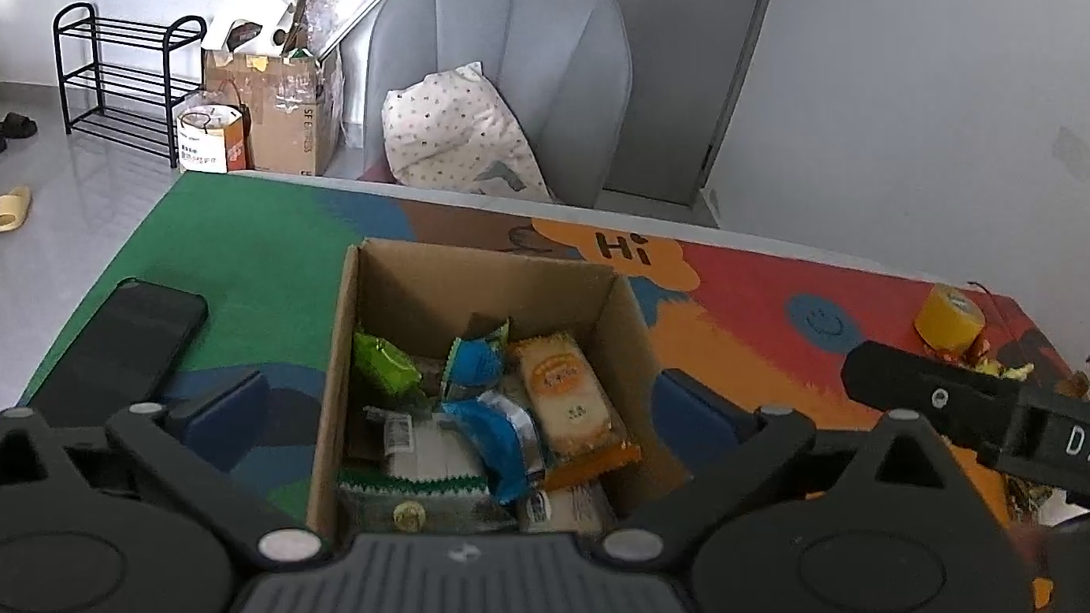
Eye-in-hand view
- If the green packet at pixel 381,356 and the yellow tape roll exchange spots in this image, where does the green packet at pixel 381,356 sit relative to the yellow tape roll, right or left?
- right
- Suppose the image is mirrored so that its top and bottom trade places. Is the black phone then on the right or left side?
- left
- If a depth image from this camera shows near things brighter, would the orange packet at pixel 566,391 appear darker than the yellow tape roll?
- no
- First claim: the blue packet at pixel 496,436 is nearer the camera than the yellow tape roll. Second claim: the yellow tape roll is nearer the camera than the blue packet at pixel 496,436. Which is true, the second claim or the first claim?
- the first claim
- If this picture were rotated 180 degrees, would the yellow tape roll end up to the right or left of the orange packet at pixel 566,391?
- left
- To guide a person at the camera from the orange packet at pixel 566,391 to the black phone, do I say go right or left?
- left
